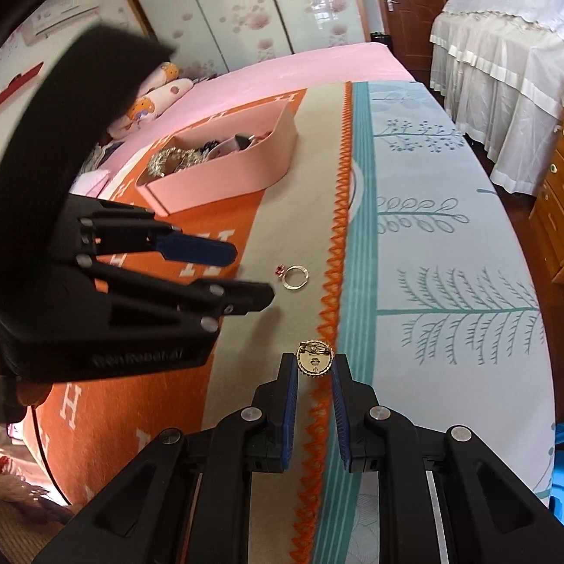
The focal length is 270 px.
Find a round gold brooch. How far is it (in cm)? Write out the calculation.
Pixel: (315, 358)
Edges: (312, 340), (319, 376)
Apparent size = √((319 − 312)² + (376 − 340)²) = 37 px
Actual size ≈ 1.9 cm
Distance from the camera = focal length × actual size ÷ apparent size = 270 × 1.9 ÷ 37 = 13.9 cm
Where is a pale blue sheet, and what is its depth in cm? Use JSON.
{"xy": [431, 269], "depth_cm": 15.8}
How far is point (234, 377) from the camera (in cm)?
15.2
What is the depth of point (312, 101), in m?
0.335
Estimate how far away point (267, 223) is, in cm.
21.0
